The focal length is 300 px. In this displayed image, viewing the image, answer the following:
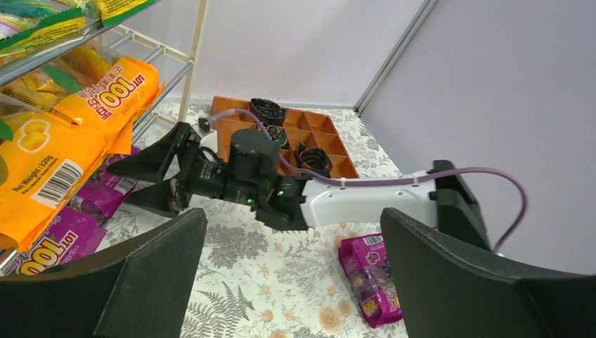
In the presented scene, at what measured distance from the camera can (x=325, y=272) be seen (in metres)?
0.602

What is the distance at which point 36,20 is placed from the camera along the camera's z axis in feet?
0.653

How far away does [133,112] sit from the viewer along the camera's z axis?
359 mm

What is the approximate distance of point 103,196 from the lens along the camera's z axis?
437 mm

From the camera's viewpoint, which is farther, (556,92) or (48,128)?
(556,92)

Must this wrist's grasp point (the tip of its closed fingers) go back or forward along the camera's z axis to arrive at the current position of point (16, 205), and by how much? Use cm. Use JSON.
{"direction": "forward", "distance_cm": 8.7}

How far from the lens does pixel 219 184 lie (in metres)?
0.447

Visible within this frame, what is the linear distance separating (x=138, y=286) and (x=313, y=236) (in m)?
0.581

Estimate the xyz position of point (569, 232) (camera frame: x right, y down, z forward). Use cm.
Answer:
(62.1, 13.9, 68.7)

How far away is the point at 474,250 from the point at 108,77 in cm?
41.8

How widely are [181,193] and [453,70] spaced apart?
82.2 centimetres

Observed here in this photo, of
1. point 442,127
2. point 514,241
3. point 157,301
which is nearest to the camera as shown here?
point 157,301

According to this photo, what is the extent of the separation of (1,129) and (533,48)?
3.172ft

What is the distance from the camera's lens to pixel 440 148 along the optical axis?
36.28 inches

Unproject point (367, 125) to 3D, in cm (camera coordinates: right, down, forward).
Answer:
(25.5, -17.5, 113.9)

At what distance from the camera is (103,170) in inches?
18.26

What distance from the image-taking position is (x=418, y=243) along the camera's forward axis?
0.342 feet

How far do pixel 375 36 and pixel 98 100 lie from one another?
0.813 metres

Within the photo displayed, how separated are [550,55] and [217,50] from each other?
2.548 feet

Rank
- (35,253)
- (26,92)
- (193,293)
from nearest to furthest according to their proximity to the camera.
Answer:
(26,92), (35,253), (193,293)

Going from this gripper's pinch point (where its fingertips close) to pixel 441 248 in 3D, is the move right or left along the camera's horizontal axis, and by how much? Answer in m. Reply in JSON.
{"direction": "right", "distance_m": 0.045}

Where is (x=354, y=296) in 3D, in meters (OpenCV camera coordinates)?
(0.109, 0.244, 0.594)

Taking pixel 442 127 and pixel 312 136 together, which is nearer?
pixel 312 136

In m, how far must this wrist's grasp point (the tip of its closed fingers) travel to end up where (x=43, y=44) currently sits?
0.210

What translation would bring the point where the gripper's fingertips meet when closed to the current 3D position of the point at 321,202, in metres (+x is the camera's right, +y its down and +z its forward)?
(0.033, 0.023, 0.268)

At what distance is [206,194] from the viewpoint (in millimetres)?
456

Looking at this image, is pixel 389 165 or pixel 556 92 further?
pixel 389 165
